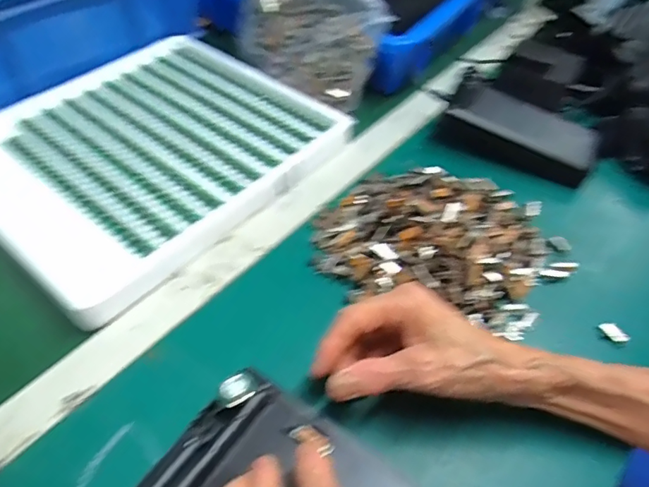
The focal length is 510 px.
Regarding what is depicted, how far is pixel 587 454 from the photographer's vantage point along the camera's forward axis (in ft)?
1.110

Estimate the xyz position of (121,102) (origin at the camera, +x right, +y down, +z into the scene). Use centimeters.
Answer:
(-22.7, -15.8, 56.4)

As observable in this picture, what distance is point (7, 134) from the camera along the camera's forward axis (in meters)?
0.515

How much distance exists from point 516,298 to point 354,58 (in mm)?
300

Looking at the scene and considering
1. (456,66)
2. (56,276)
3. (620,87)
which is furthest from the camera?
(456,66)

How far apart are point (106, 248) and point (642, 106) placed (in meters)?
0.528

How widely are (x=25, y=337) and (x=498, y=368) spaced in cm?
37.6

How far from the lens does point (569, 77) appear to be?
21.71 inches

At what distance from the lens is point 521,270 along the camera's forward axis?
1.366ft

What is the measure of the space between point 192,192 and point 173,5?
34.2 centimetres

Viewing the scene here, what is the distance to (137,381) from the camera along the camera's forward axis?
1.163 ft

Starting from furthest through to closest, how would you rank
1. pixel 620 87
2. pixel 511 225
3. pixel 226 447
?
1. pixel 620 87
2. pixel 511 225
3. pixel 226 447

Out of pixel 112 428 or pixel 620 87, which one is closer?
pixel 112 428

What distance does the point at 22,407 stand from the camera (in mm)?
346

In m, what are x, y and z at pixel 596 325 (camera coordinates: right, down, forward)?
(0.209, 0.063, 0.396)

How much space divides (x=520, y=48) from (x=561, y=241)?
224 mm

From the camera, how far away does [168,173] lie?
48.2cm

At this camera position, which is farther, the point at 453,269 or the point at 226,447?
the point at 453,269

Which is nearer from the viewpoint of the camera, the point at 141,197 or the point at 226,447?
the point at 226,447

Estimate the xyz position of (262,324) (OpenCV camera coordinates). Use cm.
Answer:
(-4.7, 6.1, 38.2)

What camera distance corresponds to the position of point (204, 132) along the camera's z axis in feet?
1.731

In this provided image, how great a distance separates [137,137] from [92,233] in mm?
137

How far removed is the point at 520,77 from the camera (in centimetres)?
54.3
